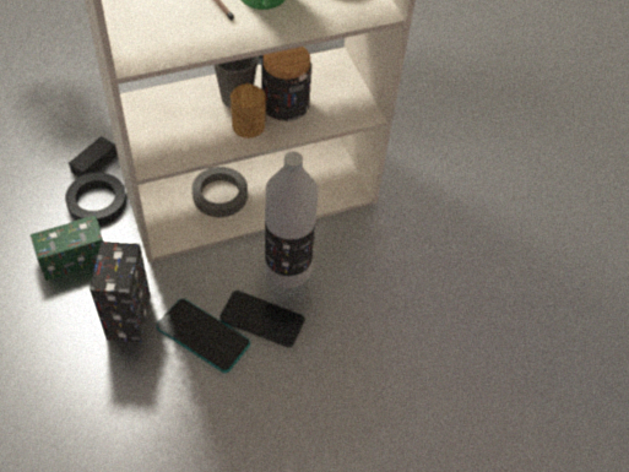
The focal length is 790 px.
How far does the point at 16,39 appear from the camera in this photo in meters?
1.825

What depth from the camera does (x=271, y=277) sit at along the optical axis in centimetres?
146.4

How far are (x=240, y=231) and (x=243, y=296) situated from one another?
5.73 inches

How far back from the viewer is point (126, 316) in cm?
131.6

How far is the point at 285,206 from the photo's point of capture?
1280 millimetres

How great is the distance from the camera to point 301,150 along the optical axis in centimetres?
165.9

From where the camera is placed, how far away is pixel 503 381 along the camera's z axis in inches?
54.42

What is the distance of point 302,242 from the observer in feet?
4.466

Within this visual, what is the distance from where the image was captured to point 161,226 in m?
1.525

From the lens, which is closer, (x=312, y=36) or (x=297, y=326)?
(x=312, y=36)

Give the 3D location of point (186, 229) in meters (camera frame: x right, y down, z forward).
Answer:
(-0.245, -0.012, 1.523)

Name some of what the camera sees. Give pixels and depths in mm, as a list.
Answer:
- bottle (289,223): 1310 mm
- phone (263,319): 1419 mm

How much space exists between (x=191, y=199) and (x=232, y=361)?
1.197 feet

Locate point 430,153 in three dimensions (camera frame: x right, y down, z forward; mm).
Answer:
(247, -174, 1687)

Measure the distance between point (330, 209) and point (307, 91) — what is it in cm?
29.2

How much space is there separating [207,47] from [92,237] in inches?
17.86

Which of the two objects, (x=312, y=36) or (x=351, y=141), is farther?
(x=351, y=141)
